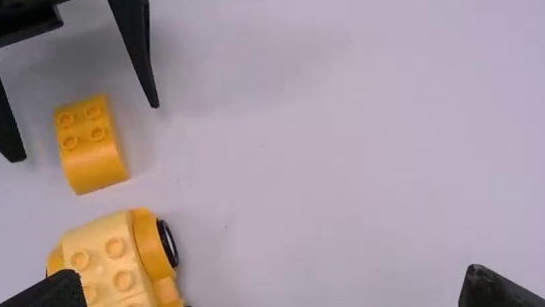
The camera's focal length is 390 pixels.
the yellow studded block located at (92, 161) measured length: 6 cm.
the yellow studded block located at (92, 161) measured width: 3 cm.
